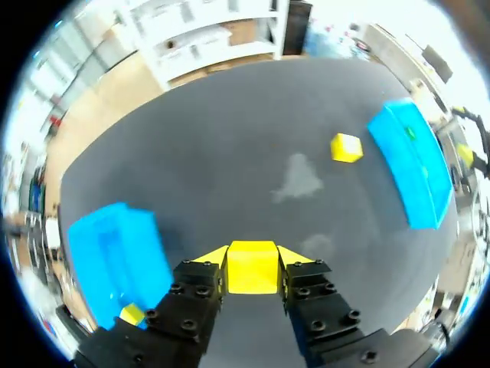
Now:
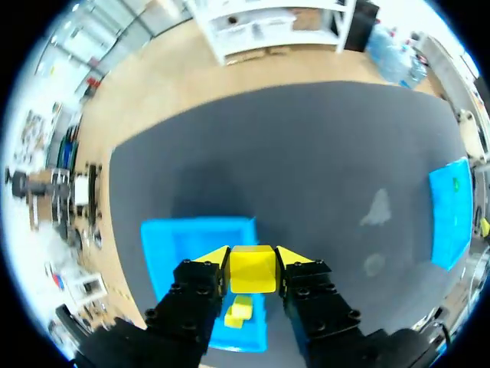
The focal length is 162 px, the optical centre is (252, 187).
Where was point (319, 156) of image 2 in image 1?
[211, 136]
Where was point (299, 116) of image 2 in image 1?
[193, 107]
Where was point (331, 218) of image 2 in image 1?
[232, 197]
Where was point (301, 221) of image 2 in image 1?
[197, 207]
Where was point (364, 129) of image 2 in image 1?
[264, 100]
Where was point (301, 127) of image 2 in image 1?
[193, 116]
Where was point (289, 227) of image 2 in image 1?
[186, 216]
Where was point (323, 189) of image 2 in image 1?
[217, 168]
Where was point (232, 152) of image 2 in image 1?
[135, 154]
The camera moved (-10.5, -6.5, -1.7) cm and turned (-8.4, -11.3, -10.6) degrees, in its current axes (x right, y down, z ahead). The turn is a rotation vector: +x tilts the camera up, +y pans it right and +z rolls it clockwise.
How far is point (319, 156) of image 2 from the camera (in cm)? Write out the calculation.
In image 1: (211, 136)
Lens distortion: too large to triangulate
Depth by eye ≈ 23.4 cm
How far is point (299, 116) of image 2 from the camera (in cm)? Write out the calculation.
In image 1: (193, 107)
Lens distortion: too large to triangulate
Depth by eye ≈ 24.4 cm
